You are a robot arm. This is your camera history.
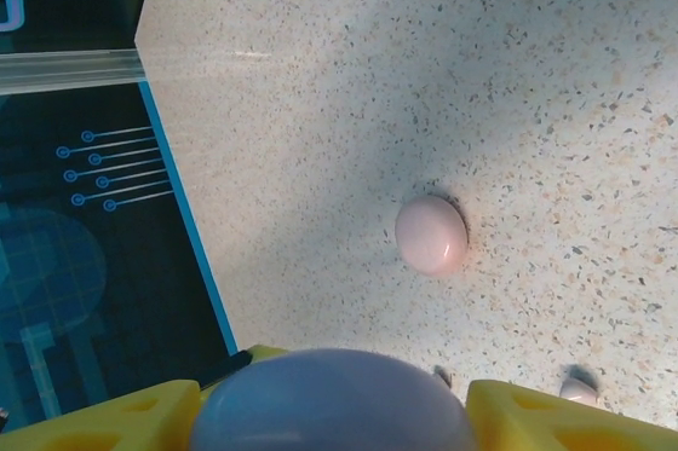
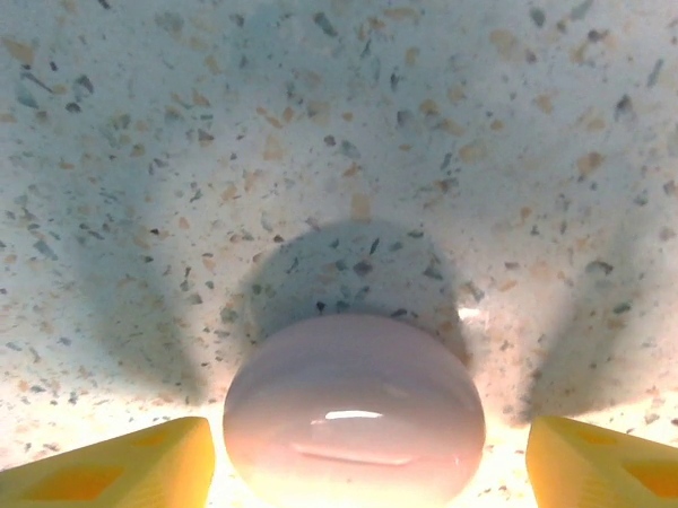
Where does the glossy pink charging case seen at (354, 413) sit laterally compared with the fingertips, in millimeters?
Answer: Best guess: 3 mm to the left.
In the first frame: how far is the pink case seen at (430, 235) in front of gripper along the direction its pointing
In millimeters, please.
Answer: Looks like 175 mm.
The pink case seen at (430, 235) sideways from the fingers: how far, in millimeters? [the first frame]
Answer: Close to 58 mm to the right.
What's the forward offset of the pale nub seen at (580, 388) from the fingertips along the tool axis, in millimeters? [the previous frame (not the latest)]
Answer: Roughly 105 mm ahead of the tips.
